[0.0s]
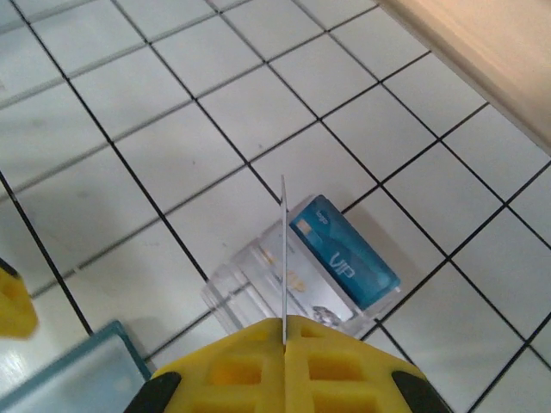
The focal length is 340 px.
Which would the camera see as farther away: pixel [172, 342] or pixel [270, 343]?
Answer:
Pixel [172, 342].
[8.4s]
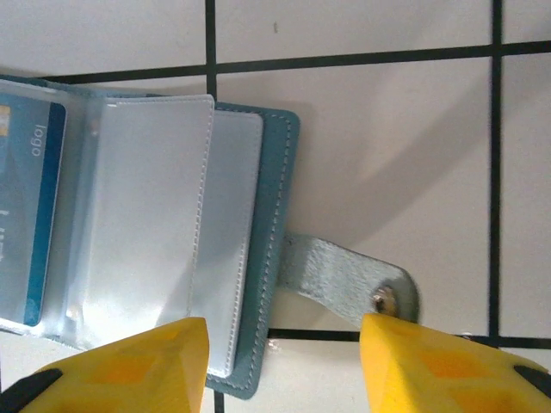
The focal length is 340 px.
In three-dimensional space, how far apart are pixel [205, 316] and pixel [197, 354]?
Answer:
0.046 metres.
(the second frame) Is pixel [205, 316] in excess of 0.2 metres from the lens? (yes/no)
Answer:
No.
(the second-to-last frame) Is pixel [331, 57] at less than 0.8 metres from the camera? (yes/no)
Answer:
Yes.
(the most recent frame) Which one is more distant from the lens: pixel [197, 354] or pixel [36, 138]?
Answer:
Pixel [36, 138].
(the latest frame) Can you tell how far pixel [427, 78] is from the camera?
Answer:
0.117 metres.
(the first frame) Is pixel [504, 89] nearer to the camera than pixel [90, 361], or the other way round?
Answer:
Pixel [90, 361].
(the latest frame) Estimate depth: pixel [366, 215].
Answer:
0.121 metres.
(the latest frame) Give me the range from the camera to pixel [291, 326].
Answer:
0.127 metres.
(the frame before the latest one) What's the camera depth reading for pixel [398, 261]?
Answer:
0.328 metres.
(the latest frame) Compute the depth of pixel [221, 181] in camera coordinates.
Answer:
0.126 metres.
